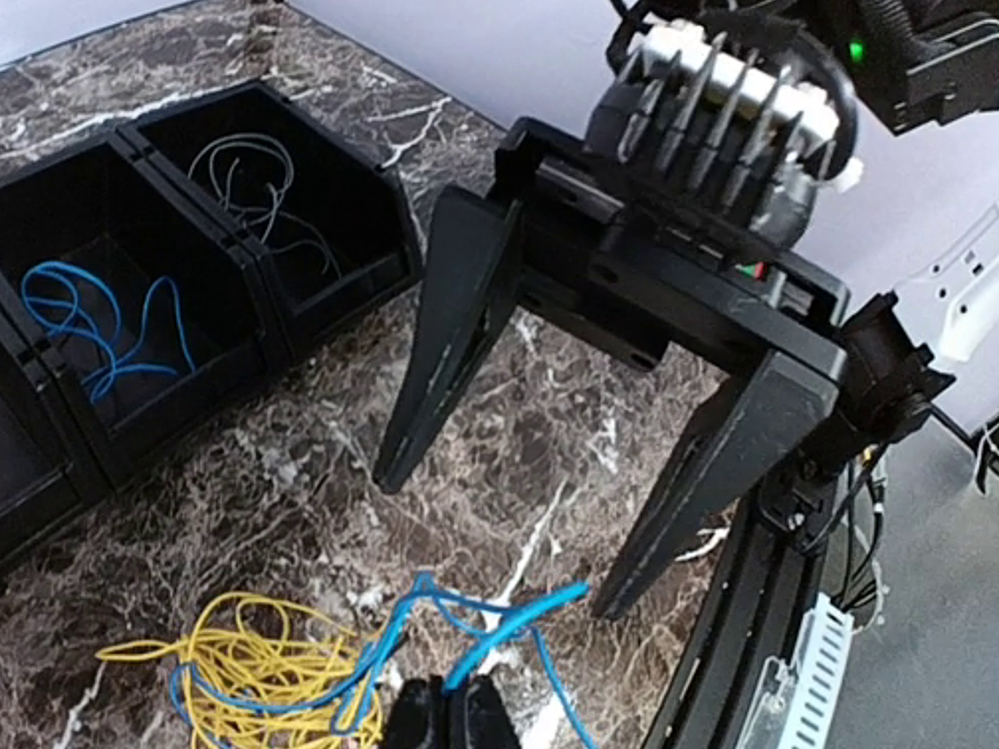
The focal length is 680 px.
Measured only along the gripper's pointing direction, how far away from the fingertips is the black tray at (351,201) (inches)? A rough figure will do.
15 in
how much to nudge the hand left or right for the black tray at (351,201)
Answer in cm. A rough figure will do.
6 cm left
